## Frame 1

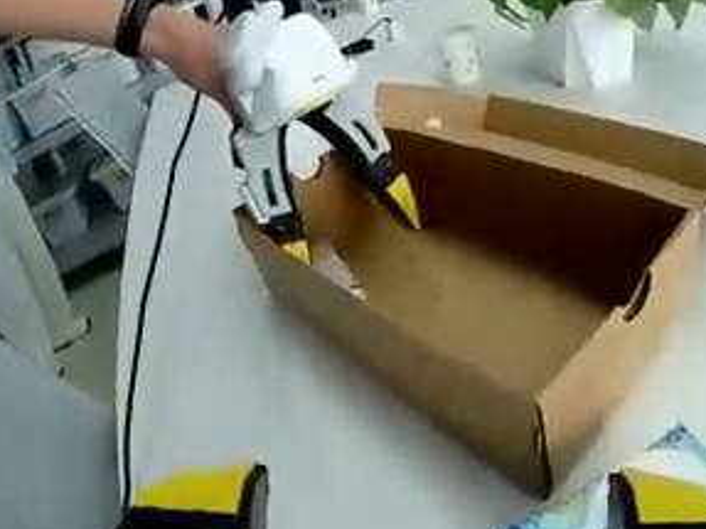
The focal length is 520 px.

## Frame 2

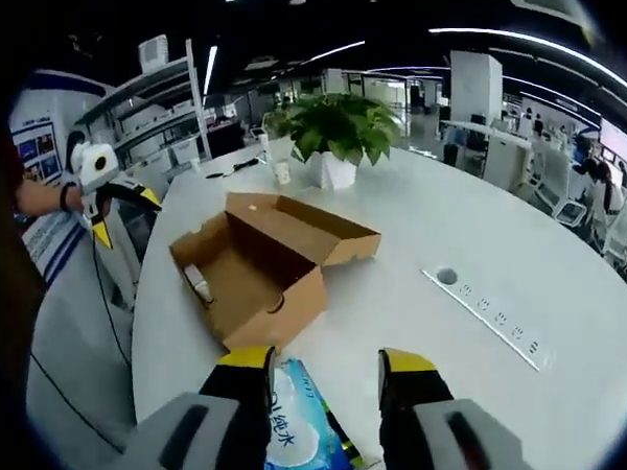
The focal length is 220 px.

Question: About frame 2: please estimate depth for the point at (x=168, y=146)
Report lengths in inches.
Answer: about 70.1 inches

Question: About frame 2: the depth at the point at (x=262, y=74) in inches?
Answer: about 188.8 inches

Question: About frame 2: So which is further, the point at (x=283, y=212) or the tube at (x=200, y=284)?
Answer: the point at (x=283, y=212)

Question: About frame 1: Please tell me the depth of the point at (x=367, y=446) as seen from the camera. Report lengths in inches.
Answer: about 11.7 inches

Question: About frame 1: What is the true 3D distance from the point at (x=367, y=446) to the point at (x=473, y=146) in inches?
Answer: about 8.6 inches

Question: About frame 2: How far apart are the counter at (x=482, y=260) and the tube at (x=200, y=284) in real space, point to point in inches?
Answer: about 21.6 inches

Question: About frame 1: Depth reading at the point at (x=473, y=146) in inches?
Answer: about 14.2 inches

